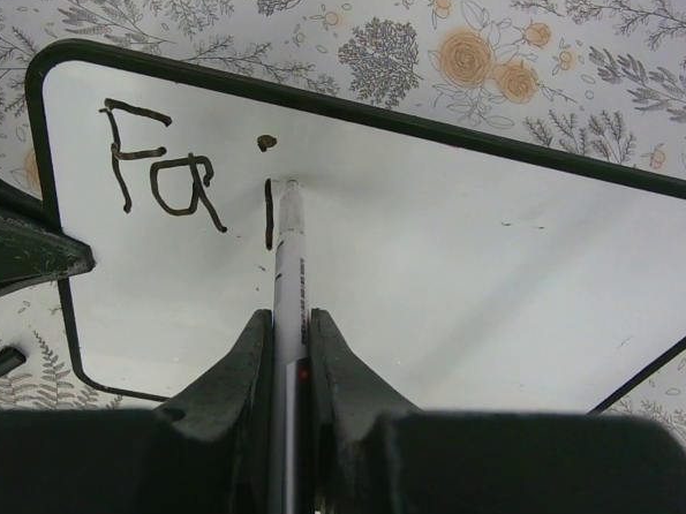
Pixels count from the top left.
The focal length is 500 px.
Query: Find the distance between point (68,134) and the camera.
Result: 16.5cm
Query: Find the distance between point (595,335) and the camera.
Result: 24.8cm
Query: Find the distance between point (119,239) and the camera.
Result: 20.1cm
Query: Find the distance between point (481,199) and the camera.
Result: 19.0cm
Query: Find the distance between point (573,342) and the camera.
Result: 25.2cm
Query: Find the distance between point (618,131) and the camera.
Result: 38.1cm
